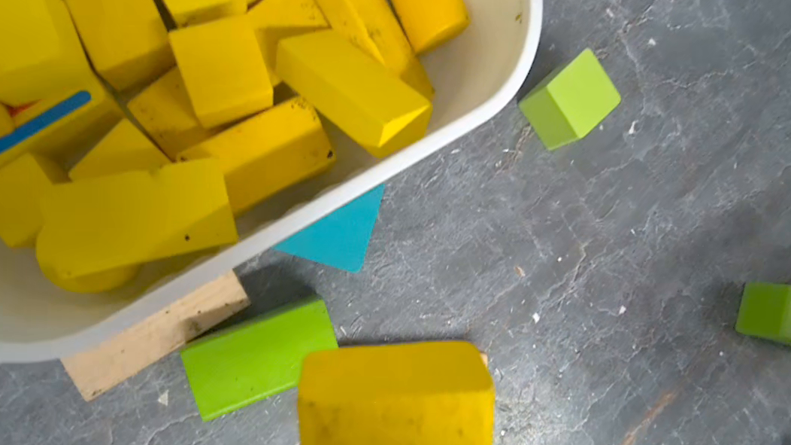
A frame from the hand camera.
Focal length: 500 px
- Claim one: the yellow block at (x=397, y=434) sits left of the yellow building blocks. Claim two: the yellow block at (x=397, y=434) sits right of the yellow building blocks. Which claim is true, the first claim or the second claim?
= the second claim
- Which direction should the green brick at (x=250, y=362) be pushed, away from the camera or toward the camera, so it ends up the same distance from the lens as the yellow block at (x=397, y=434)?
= toward the camera
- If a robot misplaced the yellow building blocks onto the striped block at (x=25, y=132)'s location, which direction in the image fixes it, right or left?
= right
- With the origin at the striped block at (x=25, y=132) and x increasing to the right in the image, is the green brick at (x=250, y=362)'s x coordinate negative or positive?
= positive
